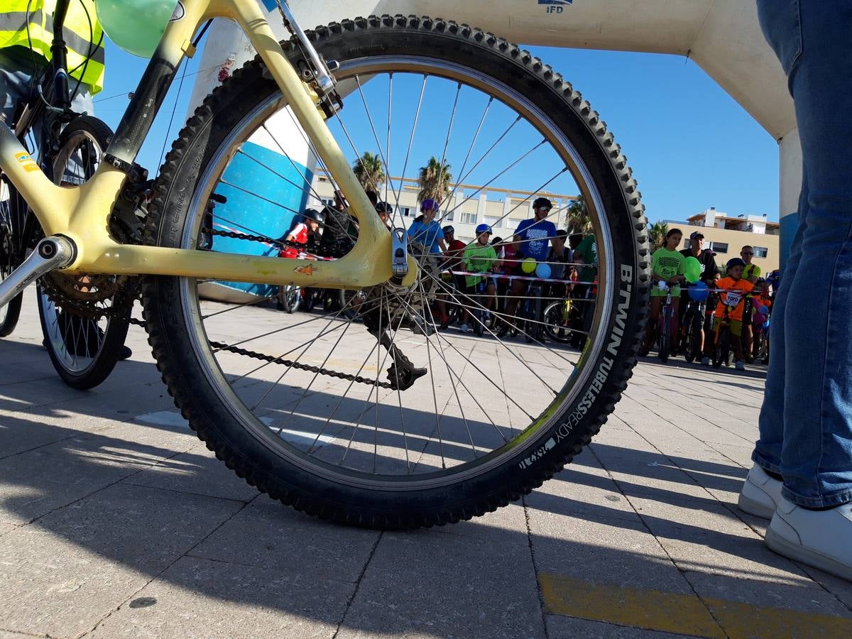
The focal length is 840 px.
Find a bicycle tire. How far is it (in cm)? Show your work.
Pixel: (455, 480)
Edge pixels: (246, 480), (574, 92)
Apparent size = √((574 - 246)² + (480 - 92)²) = 508 px
Actual size ≈ 66.3 cm
Distance = focal length · actual size / apparent size = 840 · 66.3 / 508 = 109.6 cm
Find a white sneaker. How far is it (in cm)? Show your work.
Pixel: (760, 493)
Edge pixels: (759, 516), (760, 467)
Apparent size = √((760 - 759)² + (516 - 467)²) = 49 px
Actual size ≈ 7.6 cm
Distance = focal length · actual size / apparent size = 840 · 7.6 / 49 = 130.3 cm
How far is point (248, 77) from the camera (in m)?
1.122
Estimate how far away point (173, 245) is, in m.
1.116
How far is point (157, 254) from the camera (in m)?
1.093
